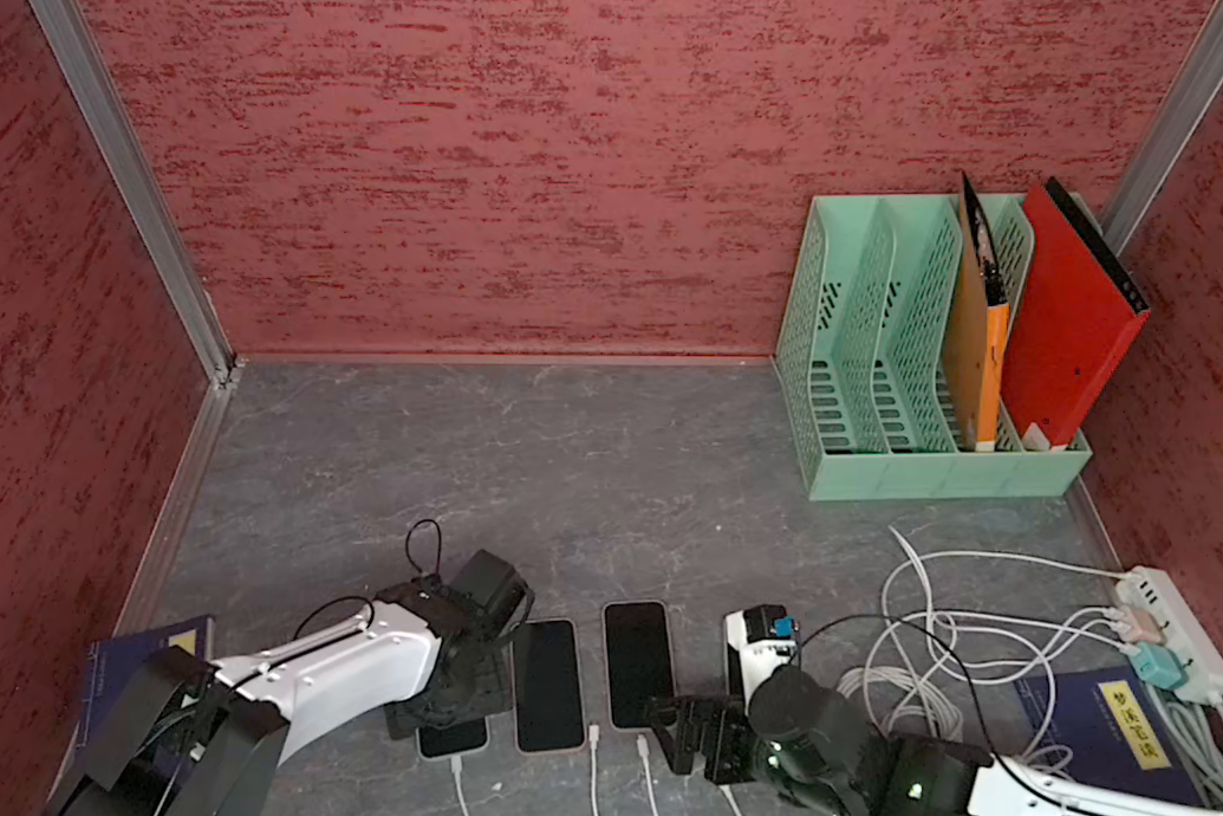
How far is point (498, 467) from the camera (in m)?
1.116
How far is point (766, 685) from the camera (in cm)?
63.9
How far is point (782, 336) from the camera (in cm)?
120.4
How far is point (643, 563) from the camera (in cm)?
102.9
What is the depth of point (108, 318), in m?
0.983
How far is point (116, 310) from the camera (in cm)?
101.2
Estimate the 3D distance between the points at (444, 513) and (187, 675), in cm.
59.5
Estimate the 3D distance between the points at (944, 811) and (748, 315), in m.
0.771
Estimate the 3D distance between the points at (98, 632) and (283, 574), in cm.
21.4
